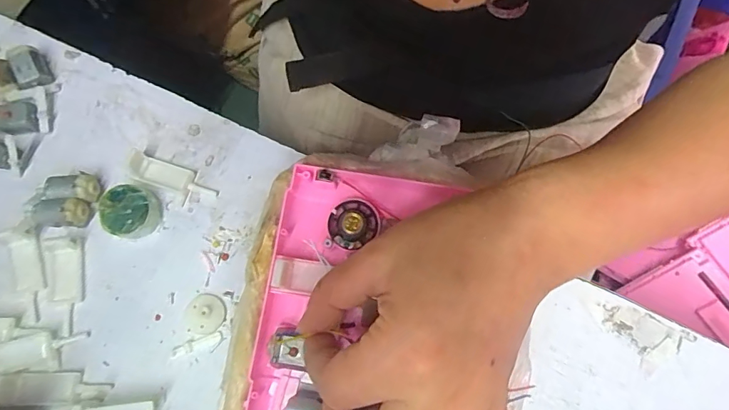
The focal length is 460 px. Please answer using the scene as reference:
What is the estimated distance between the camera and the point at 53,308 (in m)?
0.28

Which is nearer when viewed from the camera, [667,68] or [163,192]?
[163,192]

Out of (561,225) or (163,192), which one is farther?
(163,192)

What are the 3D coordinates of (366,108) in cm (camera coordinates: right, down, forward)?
(0.2, -8.2, 38.8)

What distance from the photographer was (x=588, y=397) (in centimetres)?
27.3

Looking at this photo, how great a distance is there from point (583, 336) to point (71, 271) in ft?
1.06

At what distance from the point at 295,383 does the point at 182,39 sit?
822 millimetres

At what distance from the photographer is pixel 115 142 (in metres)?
0.31

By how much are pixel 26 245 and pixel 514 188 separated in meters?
0.30

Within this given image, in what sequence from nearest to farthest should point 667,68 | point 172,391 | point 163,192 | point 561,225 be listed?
point 561,225, point 172,391, point 163,192, point 667,68

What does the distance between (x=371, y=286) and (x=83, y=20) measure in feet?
2.95

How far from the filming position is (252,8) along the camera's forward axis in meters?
0.90

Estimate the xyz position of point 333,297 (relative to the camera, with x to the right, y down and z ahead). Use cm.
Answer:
(-1.4, 4.2, 20.6)

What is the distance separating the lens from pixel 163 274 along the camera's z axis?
0.954 ft

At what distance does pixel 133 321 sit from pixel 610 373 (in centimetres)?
29.4

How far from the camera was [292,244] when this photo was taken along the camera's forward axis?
26.2 centimetres

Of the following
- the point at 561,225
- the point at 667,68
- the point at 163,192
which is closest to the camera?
the point at 561,225

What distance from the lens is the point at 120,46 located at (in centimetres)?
87.1

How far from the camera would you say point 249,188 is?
0.30m

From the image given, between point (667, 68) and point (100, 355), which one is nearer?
point (100, 355)

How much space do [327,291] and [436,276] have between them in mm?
57

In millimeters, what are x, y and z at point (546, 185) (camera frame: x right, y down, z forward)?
(77, -8, 194)

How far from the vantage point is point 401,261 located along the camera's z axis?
18.8cm
